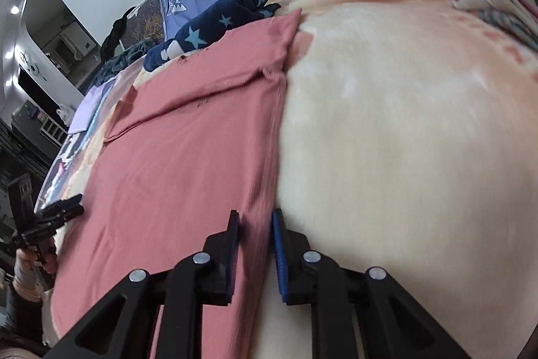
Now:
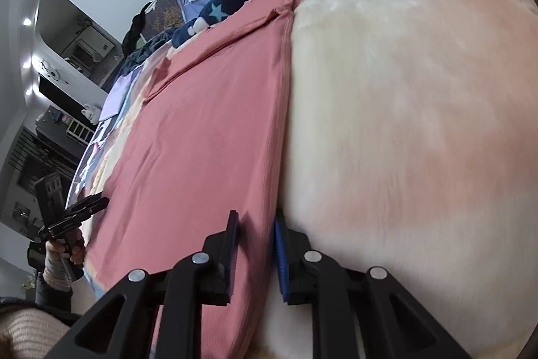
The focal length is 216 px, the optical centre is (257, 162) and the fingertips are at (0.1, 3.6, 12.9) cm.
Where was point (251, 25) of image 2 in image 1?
[227, 82]
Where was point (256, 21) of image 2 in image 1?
[235, 78]
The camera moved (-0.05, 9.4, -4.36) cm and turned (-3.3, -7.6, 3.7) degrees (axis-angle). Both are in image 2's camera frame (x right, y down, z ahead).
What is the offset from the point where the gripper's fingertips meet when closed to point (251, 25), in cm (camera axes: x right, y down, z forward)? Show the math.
Same point in image 1: (227, 82)
Lens distortion: too large to triangulate
Depth by eye ~ 25.3 cm
Right of the camera ~ -0.8 cm
Down from the camera ~ -18.7 cm
From the fingertips = (right, down, depth) - fingertips = (-0.8, -18.7, 25.3) - (0.1, 3.6, 12.9) = (-0.9, -22.3, 12.4) cm
Between the fingers? no
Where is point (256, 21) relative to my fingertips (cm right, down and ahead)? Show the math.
Same point in image 1: (235, 78)
Lens distortion: too large to triangulate
Depth by eye ~ 25.0 cm
Right of the camera ~ -0.1 cm
Down from the camera ~ -19.2 cm
From the fingertips = (right, down, depth) - fingertips = (-0.1, -19.2, 25.0) - (0.1, 3.6, 12.9) = (-0.2, -22.8, 12.1) cm
Between the fingers? no
